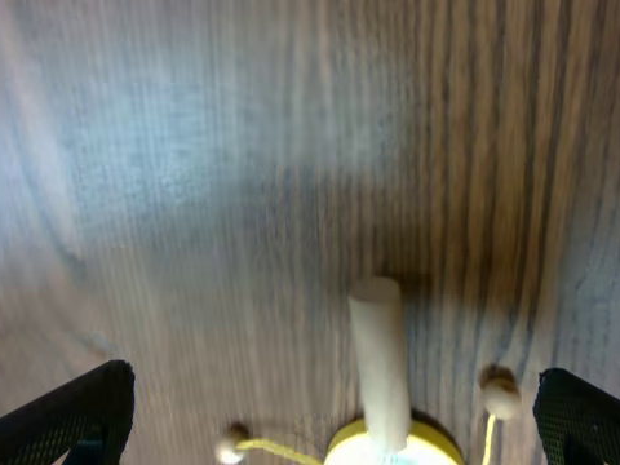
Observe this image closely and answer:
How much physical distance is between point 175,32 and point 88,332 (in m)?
0.119

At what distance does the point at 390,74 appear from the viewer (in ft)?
0.373

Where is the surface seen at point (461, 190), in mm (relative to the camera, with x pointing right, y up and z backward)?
(44, 12, -118)

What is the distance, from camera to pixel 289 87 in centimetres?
12.2

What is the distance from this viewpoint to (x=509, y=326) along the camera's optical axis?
12.6 cm

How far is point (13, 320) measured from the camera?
0.181m

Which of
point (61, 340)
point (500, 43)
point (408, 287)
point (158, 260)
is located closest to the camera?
point (500, 43)

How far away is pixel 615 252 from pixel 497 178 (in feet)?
0.128

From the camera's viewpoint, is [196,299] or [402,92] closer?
[402,92]

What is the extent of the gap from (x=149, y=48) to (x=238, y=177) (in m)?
0.047

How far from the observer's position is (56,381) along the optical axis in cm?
18.6

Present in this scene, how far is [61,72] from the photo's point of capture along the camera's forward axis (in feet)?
0.461

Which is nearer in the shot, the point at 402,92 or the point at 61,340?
the point at 402,92

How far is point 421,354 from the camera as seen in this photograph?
0.136 m

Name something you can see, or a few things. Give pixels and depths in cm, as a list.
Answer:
- pale wooden handle [377, 349]: 12.2 cm

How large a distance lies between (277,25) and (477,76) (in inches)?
2.24

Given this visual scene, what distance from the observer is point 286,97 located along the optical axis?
123 millimetres

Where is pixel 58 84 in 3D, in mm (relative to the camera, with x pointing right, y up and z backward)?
(-82, 48, -142)
